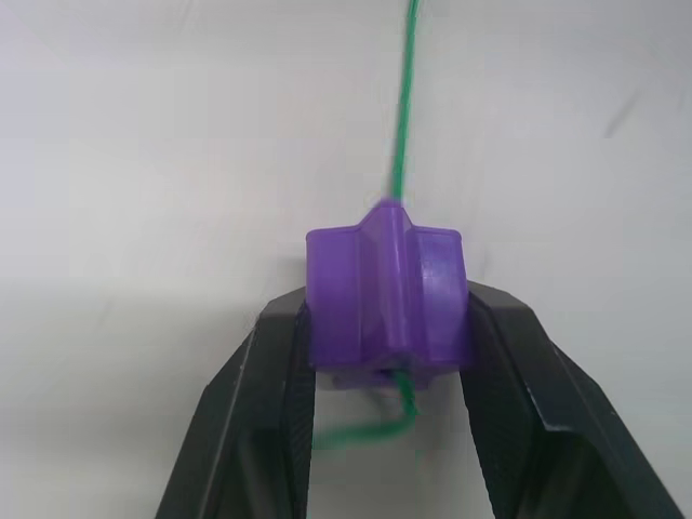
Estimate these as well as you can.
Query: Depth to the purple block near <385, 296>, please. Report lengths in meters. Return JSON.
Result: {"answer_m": 0.075}
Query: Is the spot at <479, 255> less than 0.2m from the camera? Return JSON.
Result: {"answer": true}
